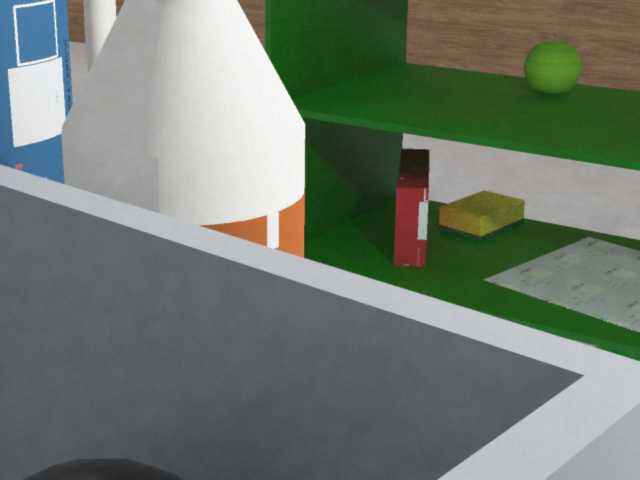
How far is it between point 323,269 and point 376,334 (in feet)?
0.066

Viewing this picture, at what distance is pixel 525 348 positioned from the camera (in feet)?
0.561

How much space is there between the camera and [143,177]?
0.887 ft

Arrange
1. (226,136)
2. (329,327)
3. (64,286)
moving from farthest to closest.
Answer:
(226,136)
(64,286)
(329,327)

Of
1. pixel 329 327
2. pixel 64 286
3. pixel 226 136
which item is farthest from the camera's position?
pixel 226 136

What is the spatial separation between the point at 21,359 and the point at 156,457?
4.6 centimetres

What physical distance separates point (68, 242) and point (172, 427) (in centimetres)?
4.5

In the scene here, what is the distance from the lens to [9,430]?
27.1cm

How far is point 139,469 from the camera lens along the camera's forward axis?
195mm

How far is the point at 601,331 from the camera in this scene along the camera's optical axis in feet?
3.621

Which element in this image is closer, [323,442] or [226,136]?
[323,442]

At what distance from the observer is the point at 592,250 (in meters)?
1.324

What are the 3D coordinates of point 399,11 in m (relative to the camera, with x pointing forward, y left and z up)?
(1.424, -0.101, 0.289)

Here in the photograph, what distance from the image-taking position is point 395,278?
123.0 centimetres

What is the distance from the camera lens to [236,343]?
0.210 meters

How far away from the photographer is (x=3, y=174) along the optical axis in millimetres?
255

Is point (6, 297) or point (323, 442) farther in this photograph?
point (6, 297)

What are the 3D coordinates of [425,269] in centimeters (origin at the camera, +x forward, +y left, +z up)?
(125.8, -11.8, -3.3)

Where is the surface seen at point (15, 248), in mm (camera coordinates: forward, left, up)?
(250, 68, -2)

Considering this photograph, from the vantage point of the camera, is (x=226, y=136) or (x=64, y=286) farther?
(x=226, y=136)

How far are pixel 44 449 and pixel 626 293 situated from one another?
1.013 metres

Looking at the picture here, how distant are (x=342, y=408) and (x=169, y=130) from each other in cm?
10.0

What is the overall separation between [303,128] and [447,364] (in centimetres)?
12.9
